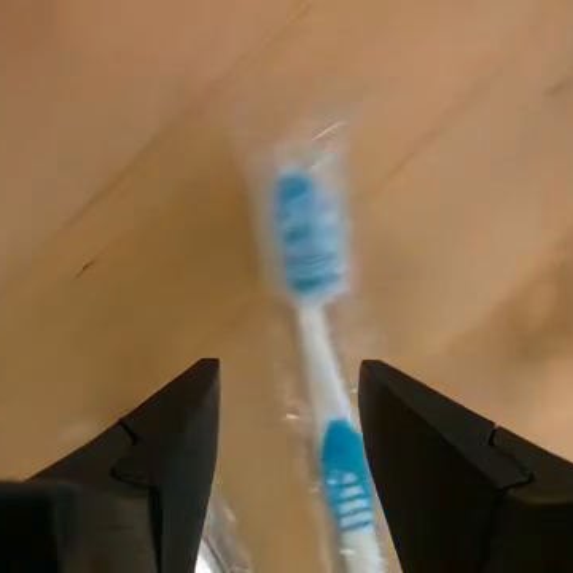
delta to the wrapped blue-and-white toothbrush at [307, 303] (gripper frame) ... 0.8 centimetres right; 0.6 centimetres up; 3.0 centimetres forward
